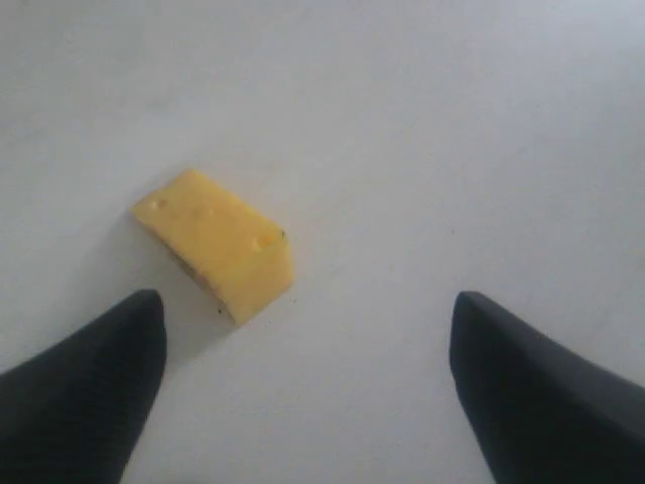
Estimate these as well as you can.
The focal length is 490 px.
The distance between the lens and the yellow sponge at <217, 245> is 183 millimetres.
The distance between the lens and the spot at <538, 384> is 81 millimetres.
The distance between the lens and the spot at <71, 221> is 214 millimetres.
